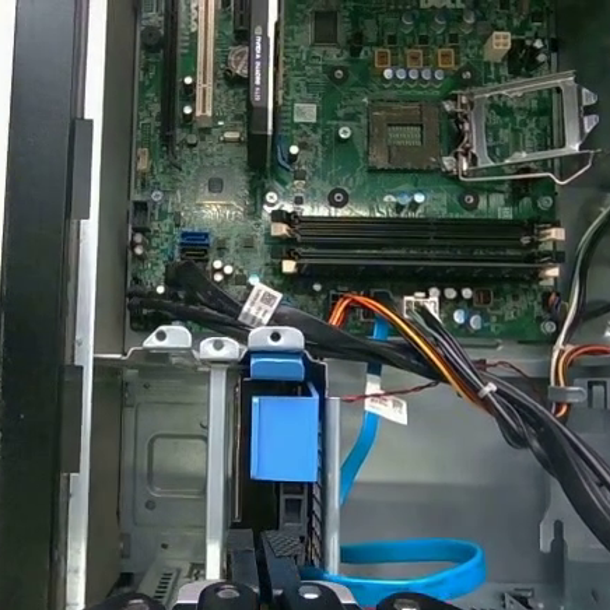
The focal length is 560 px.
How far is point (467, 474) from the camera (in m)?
0.324
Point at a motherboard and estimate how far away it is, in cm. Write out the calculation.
Location: (298, 126)
Endpoints: (133, 170), (530, 170)
Span in pixels = 530 − 133 = 397 px
Physical span ≈ 22.4 cm
Distance from the camera = focal length × physical span ÷ span in pixels = 560 × 22.4 ÷ 397 = 31.6 cm
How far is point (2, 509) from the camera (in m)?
0.157
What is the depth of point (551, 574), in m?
0.316
